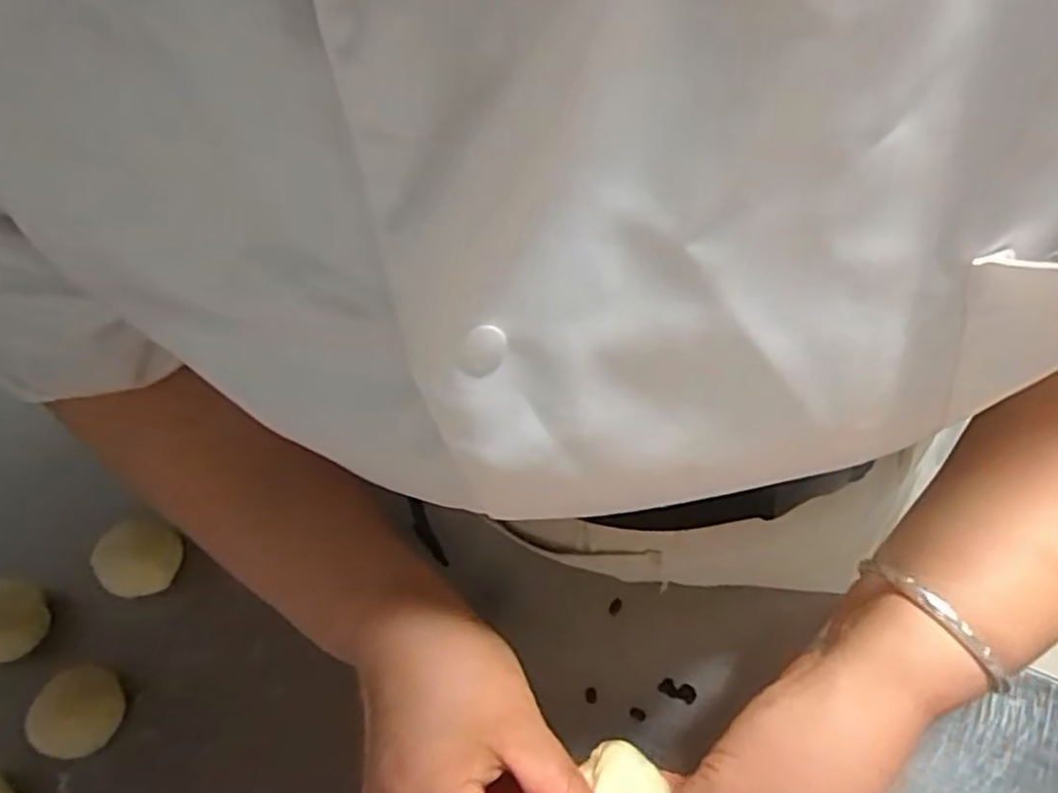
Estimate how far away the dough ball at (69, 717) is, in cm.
47.3
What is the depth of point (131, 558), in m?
0.49
